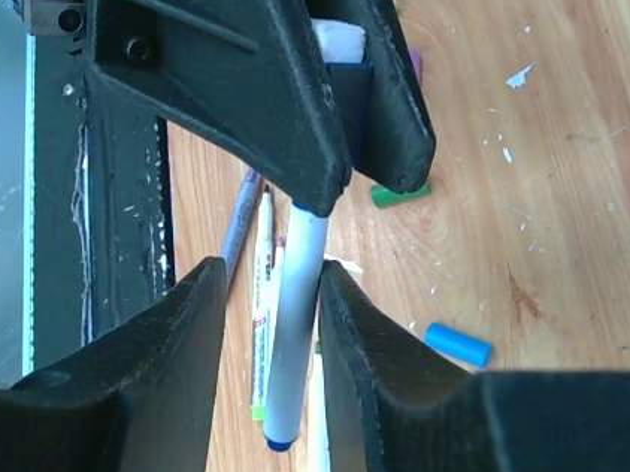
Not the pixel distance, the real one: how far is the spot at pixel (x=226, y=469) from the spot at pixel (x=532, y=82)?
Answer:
27.0 cm
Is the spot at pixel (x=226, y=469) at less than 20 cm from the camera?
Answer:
no
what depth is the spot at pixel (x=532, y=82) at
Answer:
30.2 cm
